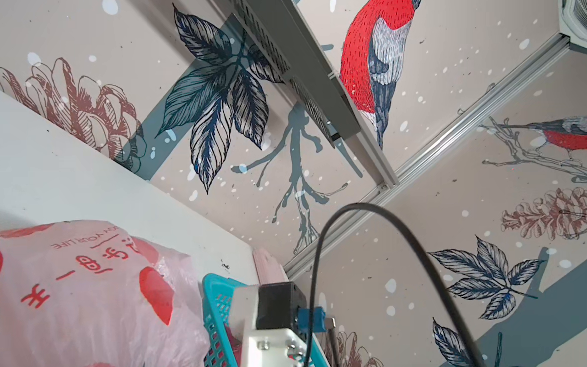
What's the distance to the spot at (325, 272) from the camera position in inches? 41.2 inches
Is the spot at (544, 159) located more distant from the camera compared to the spot at (8, 109)? yes
Give an estimate of the distance between the spot at (295, 209) and the spot at (402, 195). Use inches. 12.4 inches
In this picture, how far from the camera is the spot at (558, 65) in inches? 38.1 inches
Report the point-to-point distance between the spot at (8, 109) and the spot at (544, 159). Use inches. 42.6 inches
What's the depth to the spot at (295, 209) in inches? 38.2 inches
Give the depth of the spot at (494, 179) relative to the camera. Use inches. 35.9 inches
